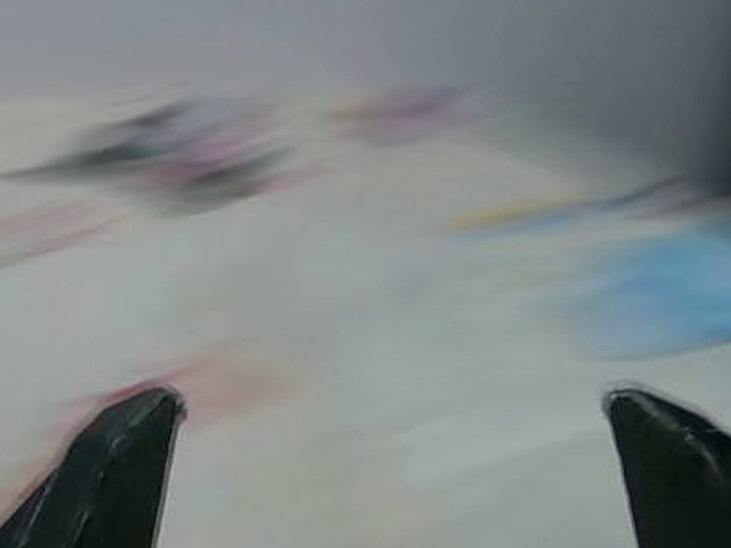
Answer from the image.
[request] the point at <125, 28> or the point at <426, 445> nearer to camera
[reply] The point at <426, 445>.
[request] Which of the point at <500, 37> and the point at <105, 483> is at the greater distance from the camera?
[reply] The point at <500, 37>.
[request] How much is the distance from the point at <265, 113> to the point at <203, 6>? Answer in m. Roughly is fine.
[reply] Approx. 0.14 m.
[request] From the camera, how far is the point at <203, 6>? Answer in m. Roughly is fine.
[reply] Approx. 0.85 m.
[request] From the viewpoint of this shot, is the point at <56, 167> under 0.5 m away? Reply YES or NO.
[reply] NO.
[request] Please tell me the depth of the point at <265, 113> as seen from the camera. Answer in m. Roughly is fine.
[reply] Approx. 0.89 m.
